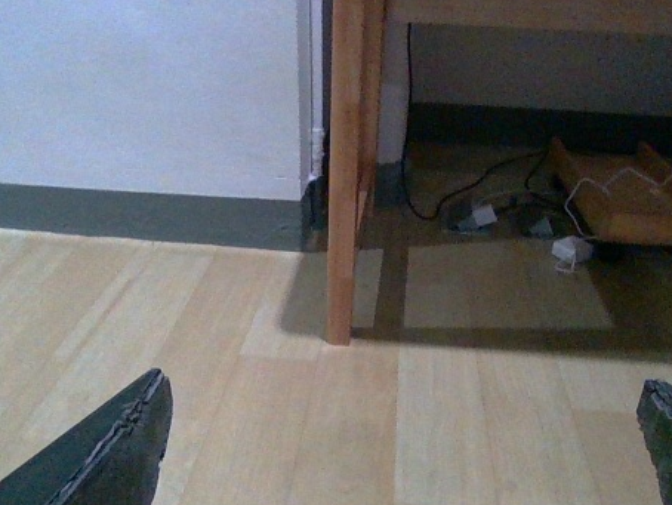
How far does the camera sit from the spot at pixel (508, 369) (cm)? Number only. Answer: 86.7
How far into the scene is the spot at pixel (520, 459), counting from the camera (cm)? Number only. Answer: 71.8
How much distance separates the camera from the spot at pixel (481, 370) (cm)? Number only. Answer: 86.6
What is the direct line distance between the spot at pixel (490, 249) and the spot at pixel (583, 256) (cm)? Number only. Answer: 17.8
Say the depth of the spot at pixel (230, 458). Give it in cm. Number only. Answer: 71.9
Checking: how far is the spot at pixel (308, 197) from my camera right now (cm)? Number only. Answer: 115.4
the camera and the spot at pixel (583, 256) less than 300 centimeters apart? Answer yes or no. Answer: Yes
